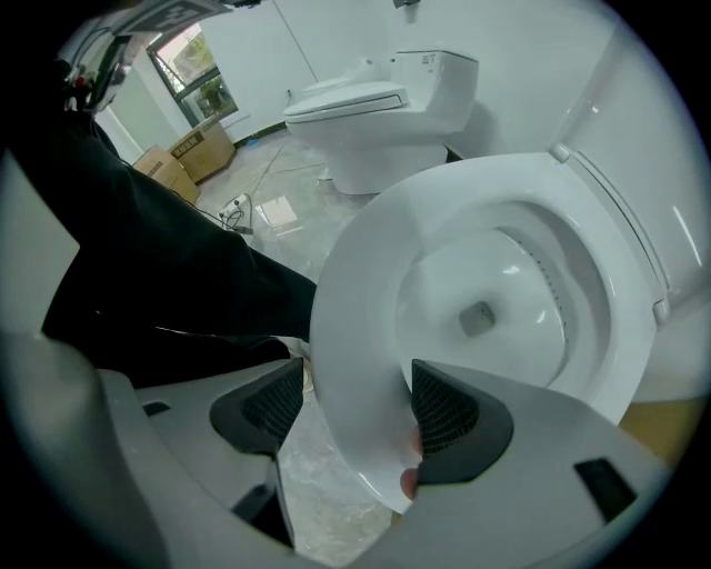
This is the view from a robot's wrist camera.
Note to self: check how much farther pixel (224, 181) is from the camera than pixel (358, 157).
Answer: Something like 48.4 centimetres.
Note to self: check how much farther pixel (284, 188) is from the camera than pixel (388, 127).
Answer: Something like 42.7 centimetres.
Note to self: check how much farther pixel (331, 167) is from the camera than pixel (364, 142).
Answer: Something like 15.7 centimetres.
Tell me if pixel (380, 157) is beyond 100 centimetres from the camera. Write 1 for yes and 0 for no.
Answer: 0
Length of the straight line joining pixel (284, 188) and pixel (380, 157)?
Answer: approx 58.8 centimetres
